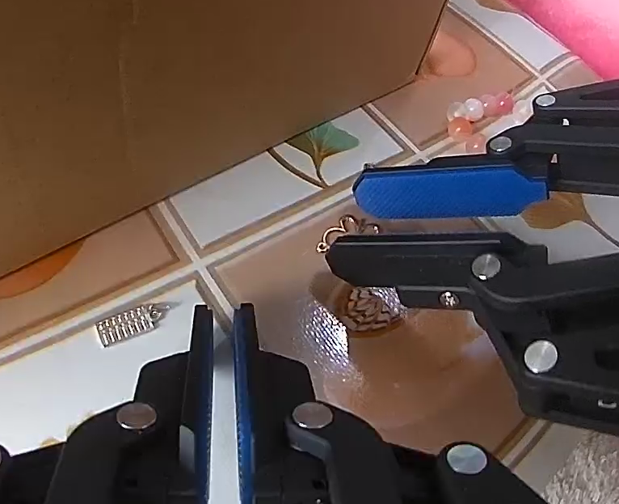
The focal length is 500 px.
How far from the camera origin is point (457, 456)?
0.246 feet

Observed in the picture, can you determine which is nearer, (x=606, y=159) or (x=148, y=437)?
(x=148, y=437)

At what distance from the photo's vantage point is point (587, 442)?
0.134 m

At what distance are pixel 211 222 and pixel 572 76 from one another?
0.676 ft

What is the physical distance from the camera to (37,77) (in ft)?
0.274

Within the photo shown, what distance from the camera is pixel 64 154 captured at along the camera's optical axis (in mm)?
105

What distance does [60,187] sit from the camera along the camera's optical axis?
11.2 centimetres

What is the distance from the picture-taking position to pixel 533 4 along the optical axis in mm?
275

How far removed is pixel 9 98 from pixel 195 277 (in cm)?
7.3

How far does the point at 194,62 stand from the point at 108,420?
0.274 ft

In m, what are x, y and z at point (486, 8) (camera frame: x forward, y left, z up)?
(0.246, -0.106, 0.133)

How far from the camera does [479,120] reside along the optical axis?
198 millimetres

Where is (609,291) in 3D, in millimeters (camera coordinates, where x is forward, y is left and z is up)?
(87, -61, -9)

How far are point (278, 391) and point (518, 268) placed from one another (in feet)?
0.193

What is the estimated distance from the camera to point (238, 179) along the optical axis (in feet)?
0.528

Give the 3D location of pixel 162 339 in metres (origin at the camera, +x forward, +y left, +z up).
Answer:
(0.127, 0.038, -0.024)

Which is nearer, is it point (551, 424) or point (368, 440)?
point (368, 440)

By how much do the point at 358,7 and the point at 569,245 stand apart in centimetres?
11.8

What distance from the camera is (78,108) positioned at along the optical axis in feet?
0.320

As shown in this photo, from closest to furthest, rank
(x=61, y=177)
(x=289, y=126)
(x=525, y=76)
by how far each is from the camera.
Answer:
(x=61, y=177), (x=289, y=126), (x=525, y=76)

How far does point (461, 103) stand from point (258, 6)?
117 mm

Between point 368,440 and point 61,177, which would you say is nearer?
point 368,440

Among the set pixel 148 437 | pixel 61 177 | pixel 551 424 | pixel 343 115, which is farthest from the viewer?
pixel 343 115
